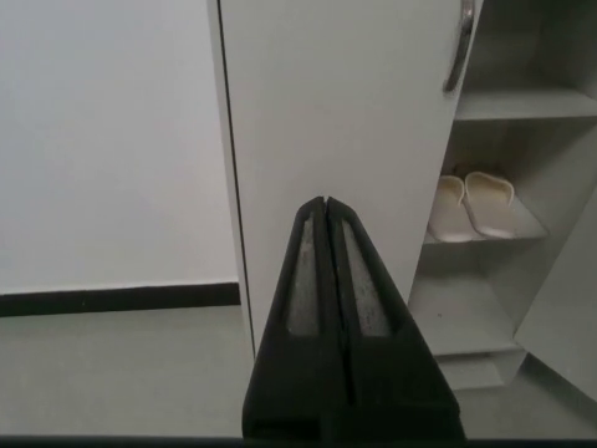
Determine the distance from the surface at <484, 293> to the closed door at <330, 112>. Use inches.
21.4 in
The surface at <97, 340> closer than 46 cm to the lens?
no
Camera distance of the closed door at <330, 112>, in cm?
39.2 cm
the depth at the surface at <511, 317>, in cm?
70.8 cm
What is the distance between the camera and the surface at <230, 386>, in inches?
29.5 in
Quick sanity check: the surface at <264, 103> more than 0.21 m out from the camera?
yes
